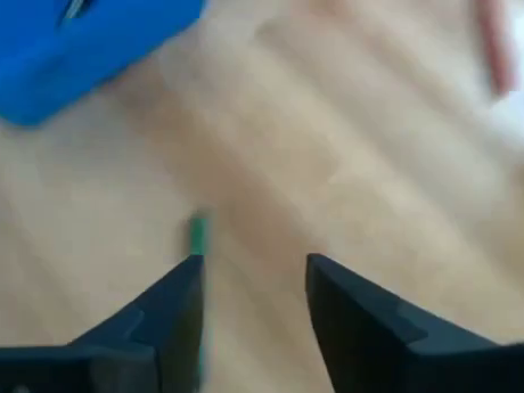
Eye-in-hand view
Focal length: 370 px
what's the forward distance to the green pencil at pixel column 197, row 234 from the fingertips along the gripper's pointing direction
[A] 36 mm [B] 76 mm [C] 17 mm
[B]

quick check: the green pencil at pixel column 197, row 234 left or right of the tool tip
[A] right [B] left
[B]

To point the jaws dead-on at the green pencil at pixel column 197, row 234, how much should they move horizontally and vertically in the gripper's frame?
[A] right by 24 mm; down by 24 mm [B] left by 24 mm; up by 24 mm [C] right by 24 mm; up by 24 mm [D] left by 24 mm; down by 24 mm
[D]

